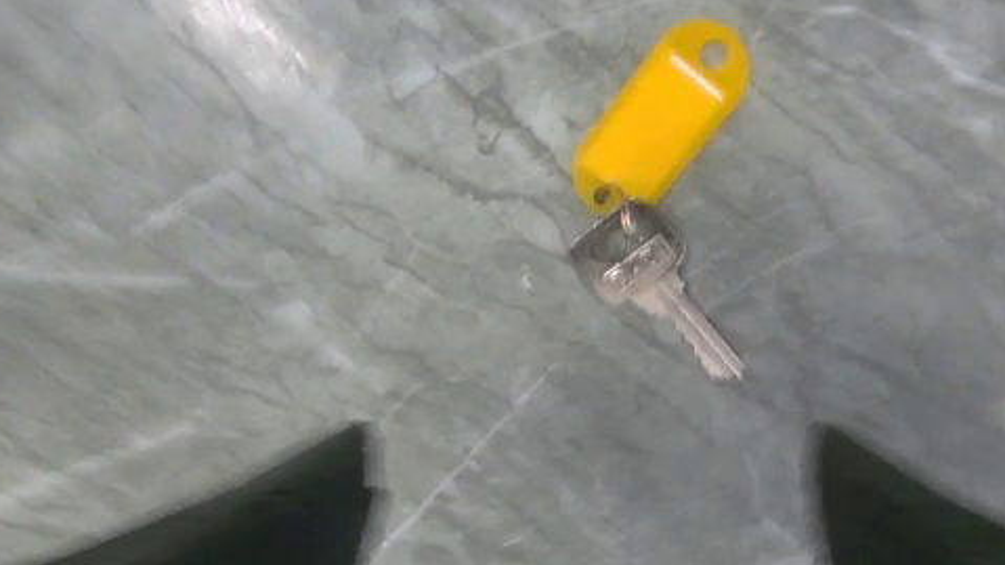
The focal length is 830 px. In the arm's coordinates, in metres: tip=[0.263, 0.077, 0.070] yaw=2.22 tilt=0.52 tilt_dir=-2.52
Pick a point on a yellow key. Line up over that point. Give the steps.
Yellow key: at (691, 82)
Going straight down, the gripper lands at: (597, 336)
Error right in the image ≈ 0.022 m
Error up in the image ≈ 0.060 m
Image right, in the arm's axes = (cos(yaw), sin(yaw)) = (cos(2.22), sin(2.22)) = (-0.605, 0.797)
Image up, in the arm's axes = (-sin(yaw), cos(yaw)) = (-0.797, -0.605)
Move = error right * image right + error up * image up = 0.022 * (-0.605, 0.797) + 0.060 * (-0.797, -0.605) = (-0.061, -0.019) m
Target = tip + move = (0.263, 0.077) + (-0.061, -0.019) = (0.202, 0.058) m
Distance to move = sqrt((-0.061)^2 + (-0.019)^2) = 0.064 m
Already lined up (within 0.02 m)? 0.064 >= 0.02, so no
